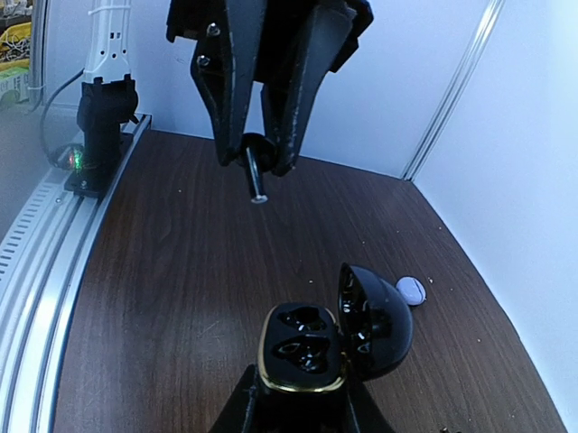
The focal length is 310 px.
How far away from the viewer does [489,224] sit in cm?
59.7

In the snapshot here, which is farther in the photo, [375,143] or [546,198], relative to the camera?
[375,143]

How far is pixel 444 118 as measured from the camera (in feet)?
2.46

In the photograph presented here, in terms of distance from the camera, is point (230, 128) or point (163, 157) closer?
point (230, 128)

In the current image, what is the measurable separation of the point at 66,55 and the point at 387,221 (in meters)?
0.78

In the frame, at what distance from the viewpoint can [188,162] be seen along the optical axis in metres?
0.53

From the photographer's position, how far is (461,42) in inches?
24.84

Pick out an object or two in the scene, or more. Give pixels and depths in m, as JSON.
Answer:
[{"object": "open case", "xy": [302, 347], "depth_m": 0.075}]

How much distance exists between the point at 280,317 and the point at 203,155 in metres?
0.53

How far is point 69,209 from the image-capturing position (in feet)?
1.13

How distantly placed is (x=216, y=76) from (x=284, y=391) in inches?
5.33

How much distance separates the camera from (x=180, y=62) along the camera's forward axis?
561mm

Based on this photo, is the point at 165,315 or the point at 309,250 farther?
the point at 309,250

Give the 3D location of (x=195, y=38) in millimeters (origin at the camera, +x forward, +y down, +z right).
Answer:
(145, -98, -54)

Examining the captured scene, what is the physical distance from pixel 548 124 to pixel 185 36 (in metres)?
0.67

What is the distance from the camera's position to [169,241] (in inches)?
14.78

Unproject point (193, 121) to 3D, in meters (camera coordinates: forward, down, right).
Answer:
(0.655, -0.214, -0.228)

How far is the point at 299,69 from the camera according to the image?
0.11 metres
